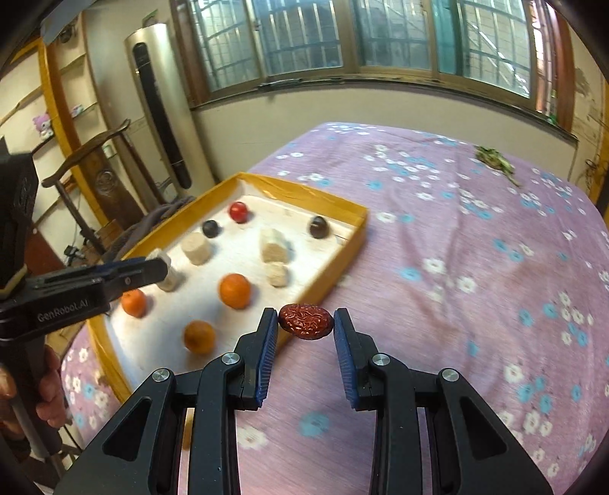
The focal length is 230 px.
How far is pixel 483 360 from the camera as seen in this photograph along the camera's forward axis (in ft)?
0.474

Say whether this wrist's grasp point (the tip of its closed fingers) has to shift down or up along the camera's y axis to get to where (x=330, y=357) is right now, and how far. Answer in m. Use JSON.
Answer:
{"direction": "down", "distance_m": 0.050}

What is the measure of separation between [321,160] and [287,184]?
168 millimetres

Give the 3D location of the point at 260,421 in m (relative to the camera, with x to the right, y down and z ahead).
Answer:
(-0.033, 0.133, 0.149)

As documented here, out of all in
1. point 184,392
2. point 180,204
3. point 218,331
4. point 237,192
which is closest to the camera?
point 184,392

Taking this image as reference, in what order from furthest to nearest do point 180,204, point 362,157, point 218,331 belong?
point 180,204 > point 362,157 > point 218,331

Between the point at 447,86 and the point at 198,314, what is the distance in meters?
1.338

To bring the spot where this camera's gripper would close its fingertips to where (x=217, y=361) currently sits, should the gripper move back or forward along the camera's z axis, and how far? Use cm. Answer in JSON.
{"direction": "back", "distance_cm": 5.4}

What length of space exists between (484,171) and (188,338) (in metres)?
0.574

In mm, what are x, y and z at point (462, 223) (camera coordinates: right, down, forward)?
(217, -41, 263)

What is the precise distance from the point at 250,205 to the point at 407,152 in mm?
351

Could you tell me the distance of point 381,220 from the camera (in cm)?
29.6

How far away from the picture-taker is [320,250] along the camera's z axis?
10.66 inches

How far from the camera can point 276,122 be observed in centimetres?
138.2

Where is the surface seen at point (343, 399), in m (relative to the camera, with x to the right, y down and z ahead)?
(0.032, 0.113, 0.155)

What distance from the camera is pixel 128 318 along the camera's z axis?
8.96 inches

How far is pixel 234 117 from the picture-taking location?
4.868 ft

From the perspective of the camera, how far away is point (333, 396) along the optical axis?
0.158 meters

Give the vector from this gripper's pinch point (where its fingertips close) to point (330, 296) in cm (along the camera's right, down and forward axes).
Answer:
(2.6, 0.5, 9.8)

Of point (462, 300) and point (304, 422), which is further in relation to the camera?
point (462, 300)

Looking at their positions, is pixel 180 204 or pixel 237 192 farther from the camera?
pixel 180 204

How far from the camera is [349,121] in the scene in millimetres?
1162

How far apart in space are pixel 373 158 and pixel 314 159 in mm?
121

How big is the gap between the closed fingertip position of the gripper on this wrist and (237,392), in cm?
6.8

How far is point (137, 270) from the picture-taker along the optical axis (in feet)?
0.432

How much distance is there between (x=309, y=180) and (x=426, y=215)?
0.207 meters

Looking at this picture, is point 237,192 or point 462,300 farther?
point 237,192
